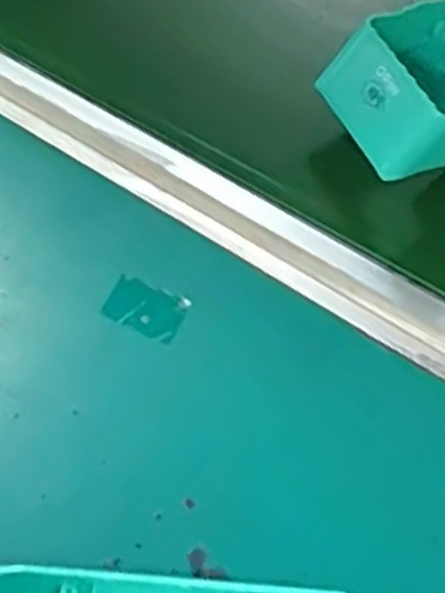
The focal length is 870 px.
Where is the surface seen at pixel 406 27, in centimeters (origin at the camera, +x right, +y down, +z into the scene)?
(10.2, -15.0, 46.7)

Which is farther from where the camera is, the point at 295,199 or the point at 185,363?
the point at 295,199

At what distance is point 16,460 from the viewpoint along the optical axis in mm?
399

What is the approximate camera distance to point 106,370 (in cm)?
41.5

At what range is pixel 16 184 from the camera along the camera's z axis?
1.541ft

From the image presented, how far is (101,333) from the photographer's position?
422 millimetres

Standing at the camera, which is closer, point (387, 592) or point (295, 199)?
point (387, 592)

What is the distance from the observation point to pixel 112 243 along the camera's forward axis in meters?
0.450

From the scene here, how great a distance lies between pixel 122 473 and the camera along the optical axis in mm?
392

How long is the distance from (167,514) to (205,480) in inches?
0.84

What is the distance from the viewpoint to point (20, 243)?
0.451 meters

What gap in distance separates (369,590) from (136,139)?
256mm

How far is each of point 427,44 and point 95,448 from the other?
282 millimetres

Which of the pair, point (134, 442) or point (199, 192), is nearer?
point (134, 442)

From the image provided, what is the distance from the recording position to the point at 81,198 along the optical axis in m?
0.467

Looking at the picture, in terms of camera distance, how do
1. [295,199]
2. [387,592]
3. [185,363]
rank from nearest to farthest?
[387,592] < [185,363] < [295,199]

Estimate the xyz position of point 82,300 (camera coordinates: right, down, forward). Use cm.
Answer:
(-6.9, 0.1, 43.0)

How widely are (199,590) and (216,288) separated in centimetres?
14.3

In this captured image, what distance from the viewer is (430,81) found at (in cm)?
48.5

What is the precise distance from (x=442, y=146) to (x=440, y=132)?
11 millimetres

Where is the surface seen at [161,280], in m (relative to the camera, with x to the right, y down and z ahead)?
(-0.030, -0.009, 0.432)

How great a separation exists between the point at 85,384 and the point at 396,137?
0.638 ft

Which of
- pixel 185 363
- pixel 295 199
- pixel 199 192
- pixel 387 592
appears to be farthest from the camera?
pixel 295 199
